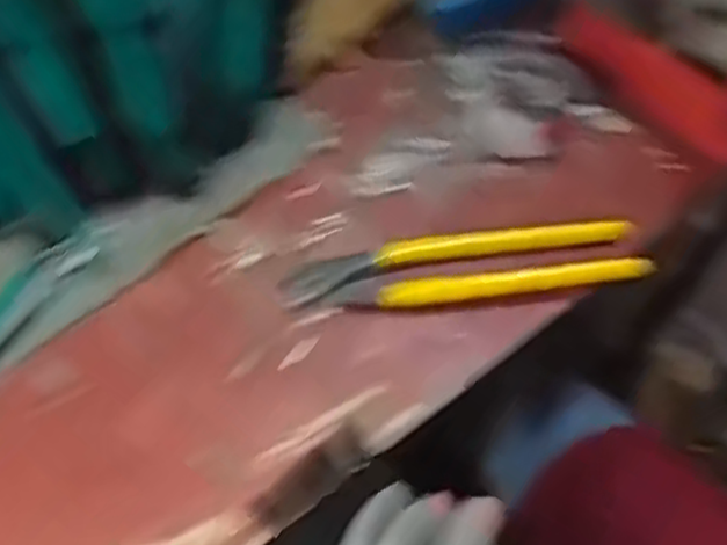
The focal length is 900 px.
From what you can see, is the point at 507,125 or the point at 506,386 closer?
the point at 507,125

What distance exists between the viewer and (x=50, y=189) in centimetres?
49.2

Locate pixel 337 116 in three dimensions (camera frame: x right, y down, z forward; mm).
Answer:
(-16, -98, 565)

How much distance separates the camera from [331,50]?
55.8 centimetres

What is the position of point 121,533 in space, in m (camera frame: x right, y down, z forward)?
(-0.123, 0.133, 0.454)

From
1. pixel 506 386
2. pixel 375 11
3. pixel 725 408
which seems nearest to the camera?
pixel 375 11

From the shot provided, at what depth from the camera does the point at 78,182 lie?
49.3cm

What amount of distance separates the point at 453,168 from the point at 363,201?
0.061 meters

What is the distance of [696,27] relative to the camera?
48.8 cm

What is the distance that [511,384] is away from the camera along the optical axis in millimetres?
697

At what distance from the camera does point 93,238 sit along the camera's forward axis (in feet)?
1.653

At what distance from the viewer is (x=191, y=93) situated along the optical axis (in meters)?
0.499

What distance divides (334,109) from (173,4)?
0.433ft

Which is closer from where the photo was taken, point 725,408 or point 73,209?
point 73,209

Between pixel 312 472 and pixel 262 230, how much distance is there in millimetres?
152

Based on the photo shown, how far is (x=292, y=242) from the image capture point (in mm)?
533

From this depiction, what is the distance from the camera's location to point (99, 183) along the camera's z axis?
498 millimetres

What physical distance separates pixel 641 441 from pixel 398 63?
325mm

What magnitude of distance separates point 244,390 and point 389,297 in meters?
0.093

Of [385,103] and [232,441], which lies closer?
[232,441]

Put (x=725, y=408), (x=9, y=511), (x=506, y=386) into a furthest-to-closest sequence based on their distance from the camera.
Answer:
(x=725, y=408) → (x=506, y=386) → (x=9, y=511)

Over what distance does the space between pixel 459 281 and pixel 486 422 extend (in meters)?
0.248

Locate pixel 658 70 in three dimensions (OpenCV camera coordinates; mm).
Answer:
(169, -116, 517)
